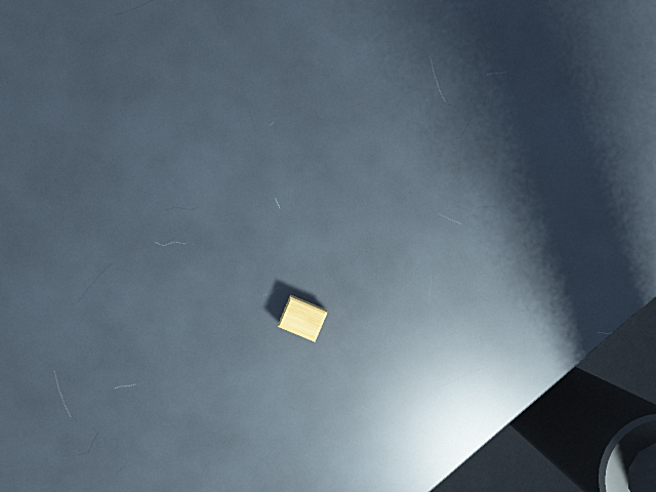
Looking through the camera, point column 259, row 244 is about 14.3 in away.
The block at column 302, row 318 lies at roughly 13.7 in from the camera.
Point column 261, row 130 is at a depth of 14.3 in.
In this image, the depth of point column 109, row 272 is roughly 14.1 in.
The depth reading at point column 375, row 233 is 14.4 in.
